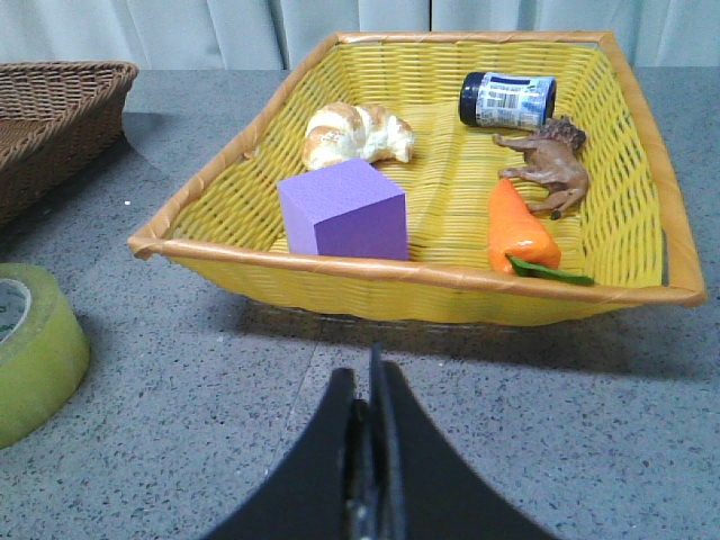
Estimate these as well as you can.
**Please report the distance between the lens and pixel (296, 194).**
approx. 33.2 centimeters

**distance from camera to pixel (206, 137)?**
approx. 58.8 centimeters

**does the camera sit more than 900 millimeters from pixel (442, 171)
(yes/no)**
no

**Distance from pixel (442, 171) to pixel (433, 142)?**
approx. 5.6 centimeters

